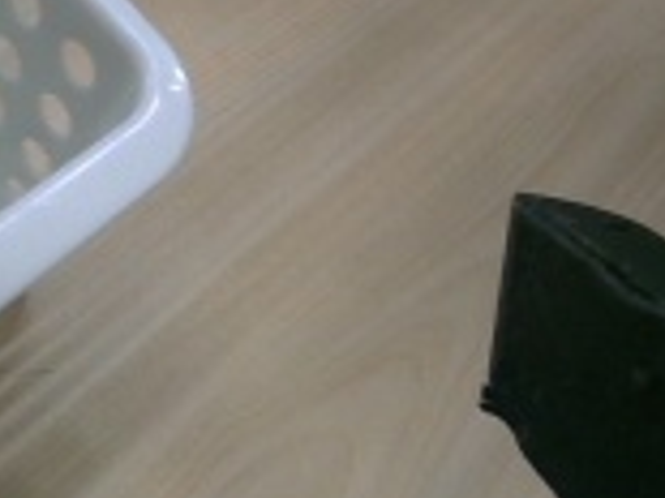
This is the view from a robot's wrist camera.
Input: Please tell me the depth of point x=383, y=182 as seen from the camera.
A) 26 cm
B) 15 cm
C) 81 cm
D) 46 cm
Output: A
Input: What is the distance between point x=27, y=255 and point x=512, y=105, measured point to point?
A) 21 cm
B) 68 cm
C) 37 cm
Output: A
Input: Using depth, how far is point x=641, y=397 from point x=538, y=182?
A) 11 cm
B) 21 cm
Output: B
